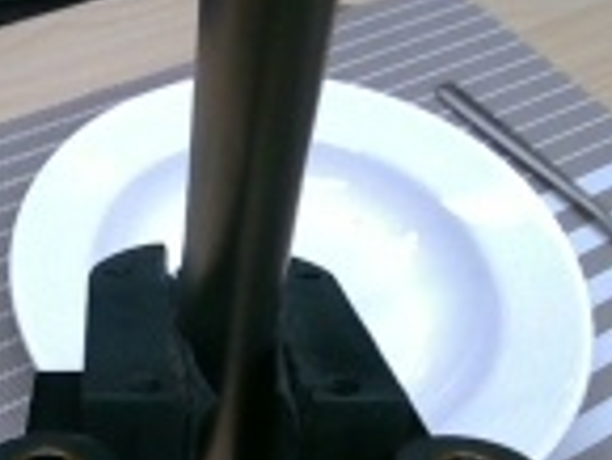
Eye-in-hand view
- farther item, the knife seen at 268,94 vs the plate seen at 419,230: The plate.
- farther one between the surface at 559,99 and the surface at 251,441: The surface at 559,99.
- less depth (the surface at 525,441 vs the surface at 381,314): The surface at 525,441.
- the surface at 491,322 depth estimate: 35.5 cm.
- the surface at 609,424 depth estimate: 36.6 cm.
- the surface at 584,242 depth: 42.7 cm.
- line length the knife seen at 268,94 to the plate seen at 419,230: 32.4 cm.
